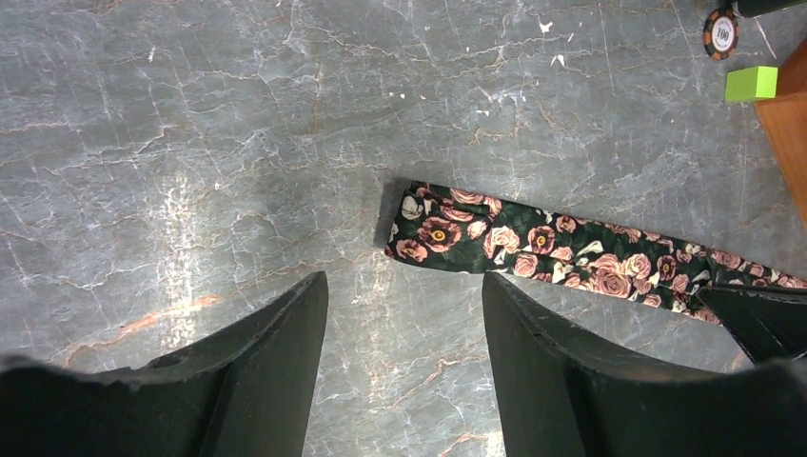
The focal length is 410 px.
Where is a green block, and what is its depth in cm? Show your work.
Position in the image: (752, 81)
Edges: (751, 68), (751, 101)
Apparent span = 101 - 68 = 33 px
Real span ≈ 2.7 cm
Distance from the camera = focal length * real span / apparent span = 410 * 2.7 / 33 = 33.5 cm
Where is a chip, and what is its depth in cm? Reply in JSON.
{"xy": [721, 29], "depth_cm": 33.9}
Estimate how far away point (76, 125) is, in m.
0.201
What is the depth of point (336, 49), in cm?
23.9
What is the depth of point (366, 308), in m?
0.267
